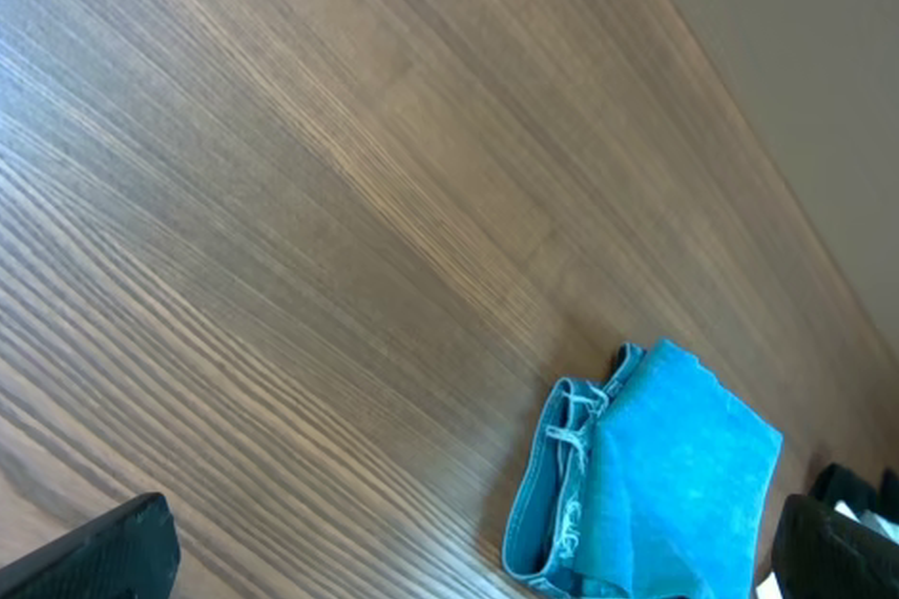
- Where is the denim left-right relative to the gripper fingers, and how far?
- Right 11.6 cm.
